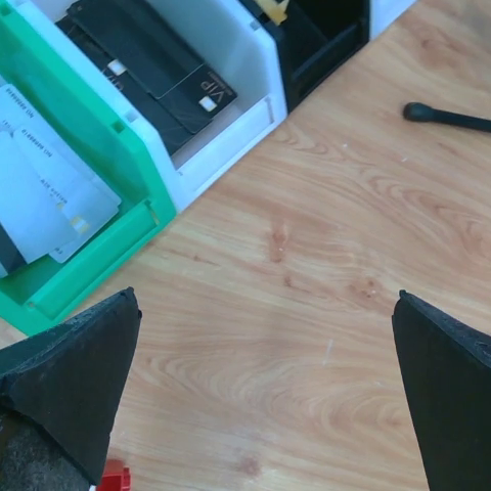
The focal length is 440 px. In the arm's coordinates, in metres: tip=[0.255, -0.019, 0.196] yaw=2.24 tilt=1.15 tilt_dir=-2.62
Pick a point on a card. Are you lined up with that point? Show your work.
Card: at (16, 225)
Going straight down, the gripper lands at: (182, 330)
Error right in the image ~ -0.113 m
Error up in the image ~ 0.062 m
Image right, in the arm's axes = (cos(yaw), sin(yaw)) = (cos(2.24), sin(2.24)) = (-0.620, 0.784)
Image up, in the arm's axes = (-sin(yaw), cos(yaw)) = (-0.784, -0.620)
Move = error right * image right + error up * image up = -0.113 * (-0.620, 0.784) + 0.062 * (-0.784, -0.620) = (0.021, -0.127) m
Goal = tip + move = (0.255, -0.019) + (0.021, -0.127) = (0.276, -0.146) m
Distance to move = sqrt(0.021**2 + (-0.127)**2) = 0.129 m
Lined up (within 0.02 m)? 0.129 >= 0.02, so no
